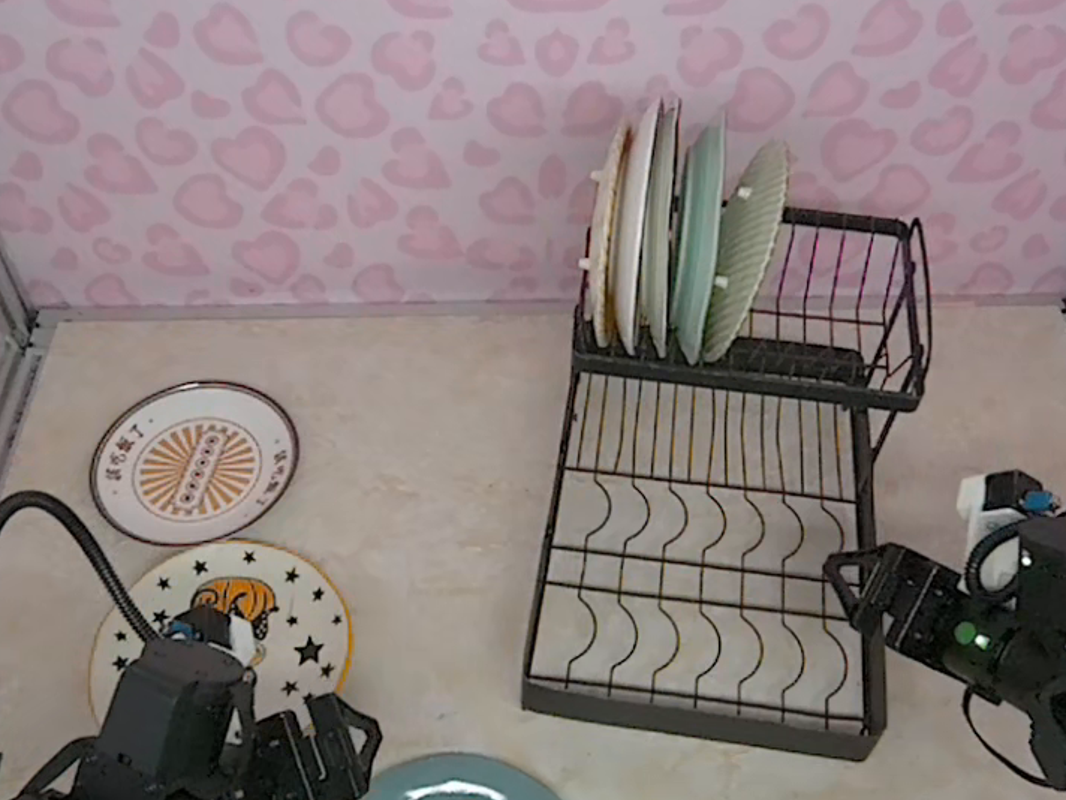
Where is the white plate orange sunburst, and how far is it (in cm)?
(180, 462), 109.4 cm
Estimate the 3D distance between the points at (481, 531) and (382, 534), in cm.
9.3
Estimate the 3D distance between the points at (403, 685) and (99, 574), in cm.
33.4
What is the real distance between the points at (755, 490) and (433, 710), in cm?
36.3
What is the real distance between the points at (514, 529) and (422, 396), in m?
0.185
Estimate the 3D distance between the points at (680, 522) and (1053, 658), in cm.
39.0
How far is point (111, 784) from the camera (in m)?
0.576
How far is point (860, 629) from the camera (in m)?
0.769
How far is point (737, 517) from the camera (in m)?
1.044
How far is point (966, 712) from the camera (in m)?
0.739
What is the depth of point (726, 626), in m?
0.960
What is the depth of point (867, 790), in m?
0.890
